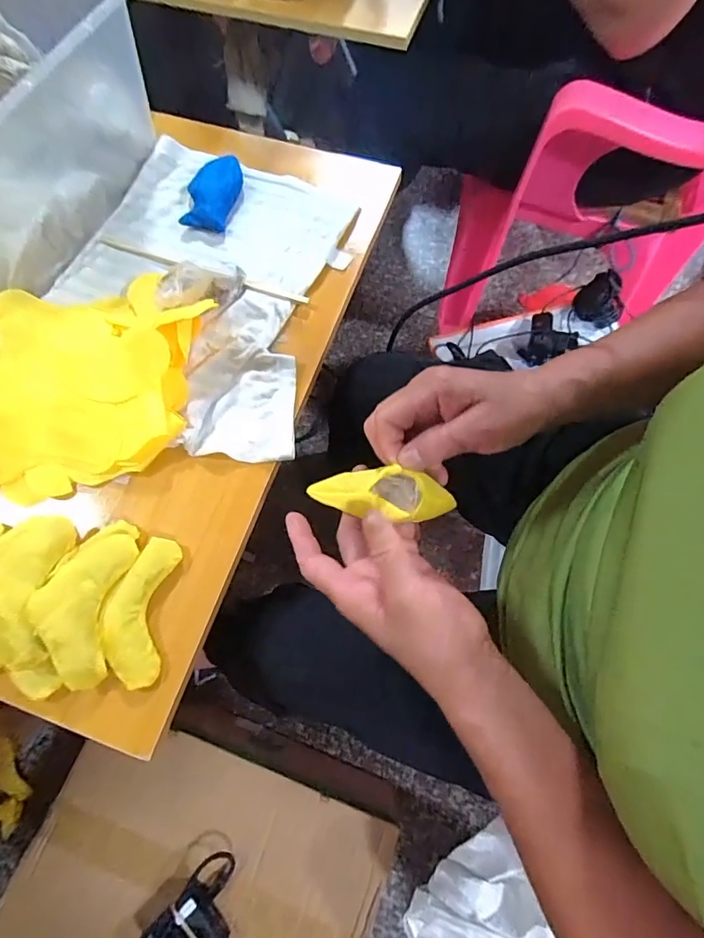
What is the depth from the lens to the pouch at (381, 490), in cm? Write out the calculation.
Edge pixels: (307, 494), (451, 494)
Real size across the view ≈ 9.6 cm
Size in the image = 451 - 307 = 144 px
Focal length ≈ 470 px
Depth = focal length · real size / size in the image = 470 · 9.6 / 144 = 31.3 cm
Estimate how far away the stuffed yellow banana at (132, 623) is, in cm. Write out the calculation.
Edge pixels: (157, 537), (128, 690)
Real size across the view ≈ 11.9 cm
Size in the image = √((157 - 128)² + (690 - 537)²) = 156 px
Depth = focal length · real size / size in the image = 470 · 11.9 / 156 = 35.9 cm
